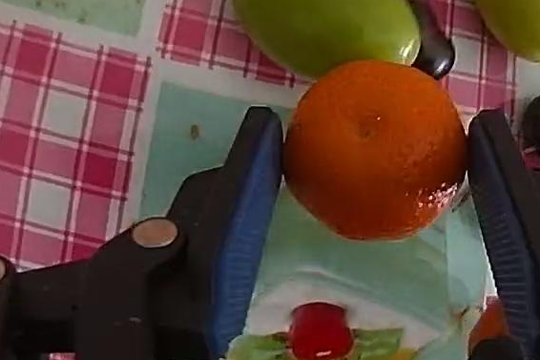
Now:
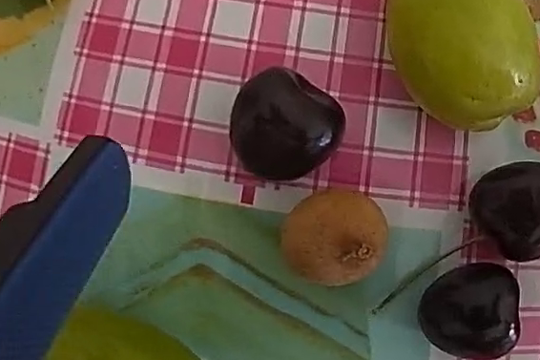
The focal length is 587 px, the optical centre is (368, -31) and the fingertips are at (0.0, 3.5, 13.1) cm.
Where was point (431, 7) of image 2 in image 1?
out of view
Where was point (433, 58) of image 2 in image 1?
[531, 4]
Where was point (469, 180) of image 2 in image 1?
[519, 103]
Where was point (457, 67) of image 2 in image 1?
out of view
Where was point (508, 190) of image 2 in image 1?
out of view
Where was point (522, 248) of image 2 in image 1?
out of view
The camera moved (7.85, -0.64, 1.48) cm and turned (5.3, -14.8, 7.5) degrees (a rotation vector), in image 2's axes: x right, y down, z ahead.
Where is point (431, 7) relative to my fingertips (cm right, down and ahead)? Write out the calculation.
Match in image 1: out of view, so can't triangulate
Depth by eye ≈ 14.7 cm
Right of the camera = (x - centre x) · depth / focal length = (431 - 368) · 14.7 / 587 = 1.6 cm
Down from the camera = (y - centre y) · depth / focal length = (7 - (-31)) · 14.7 / 587 = 1.0 cm
From the fingertips = (right, down, depth) - fingertips = (1.6, 1.0, 14.7) - (0.0, 3.5, 13.1) = (1.6, -2.5, 1.6) cm
Would the fingertips close on that exact spot? no
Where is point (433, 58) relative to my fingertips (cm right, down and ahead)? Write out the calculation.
Match in image 1: (531, 4)
Lens distortion: small
Without the rotation = (531, 4) rotated by (-5.3, 14.8, -7.5) degrees = (721, 31)
Shift in x = 721 - 433 = 288 px
Pixels from centre = 721 - 368 = 353 px
Depth = (focal length · move right - pixels from centre · move ahead) / shift = (587 · 7.85 - 353 · 1.48) / 288 = (4607.95 - 522.44) / 288 = 4085.51 / 288 = 14.2 cm
Right of the camera = (x - centre x) · depth / focal length = (433 - 368) · 14.2 / 587 = 1.6 cm
Down from the camera = (y - centre y) · depth / focal length = (58 - (-31)) · 14.2 / 587 = 2.2 cm
From the fingertips = (right, down, depth) - fingertips = (1.6, 2.2, 14.2) - (0.0, 3.5, 13.1) = (1.6, -1.3, 1.1) cm
Would the fingertips close on that exact spot? maybe
